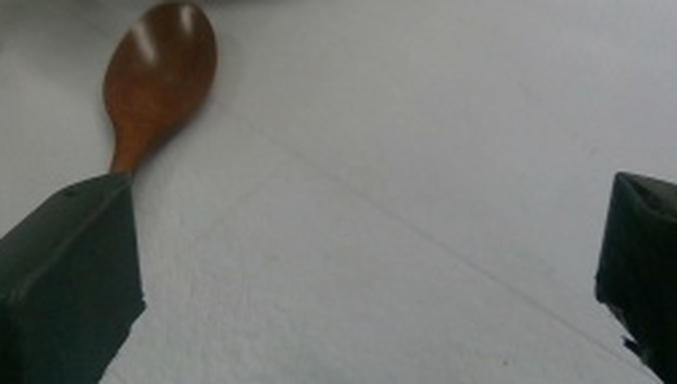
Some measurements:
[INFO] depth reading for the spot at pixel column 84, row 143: 207 millimetres
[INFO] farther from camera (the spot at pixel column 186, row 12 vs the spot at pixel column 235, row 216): the spot at pixel column 186, row 12
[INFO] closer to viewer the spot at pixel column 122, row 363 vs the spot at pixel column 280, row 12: the spot at pixel column 122, row 363
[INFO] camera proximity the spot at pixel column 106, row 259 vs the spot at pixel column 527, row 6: the spot at pixel column 106, row 259
